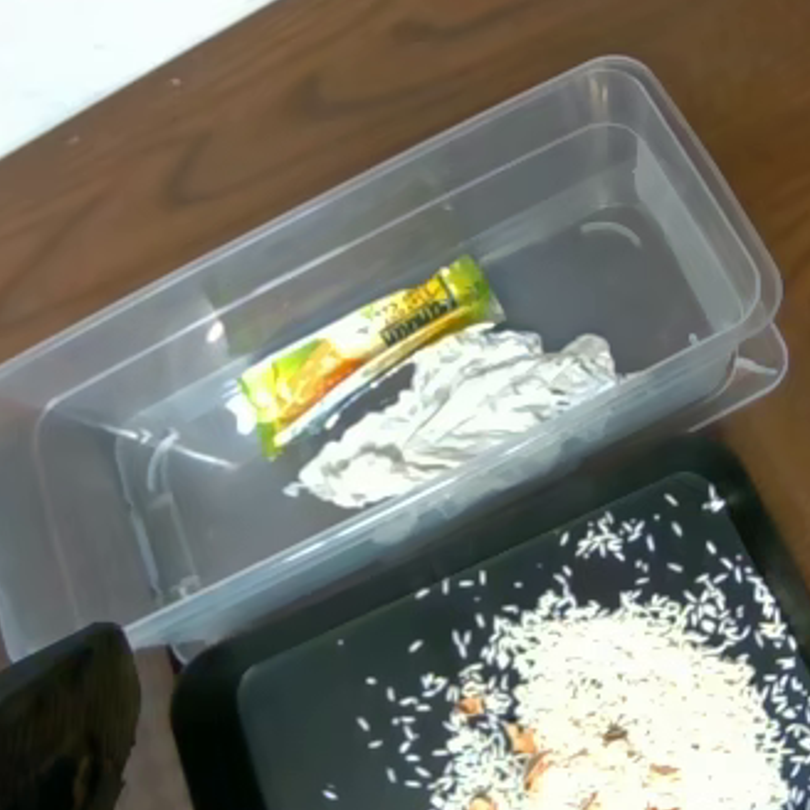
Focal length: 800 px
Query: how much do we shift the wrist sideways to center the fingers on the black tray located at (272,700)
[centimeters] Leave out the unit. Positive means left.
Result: +11.8
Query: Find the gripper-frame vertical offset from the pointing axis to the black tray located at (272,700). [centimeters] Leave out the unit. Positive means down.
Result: +21.2
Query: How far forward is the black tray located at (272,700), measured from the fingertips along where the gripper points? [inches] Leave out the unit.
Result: 8.3
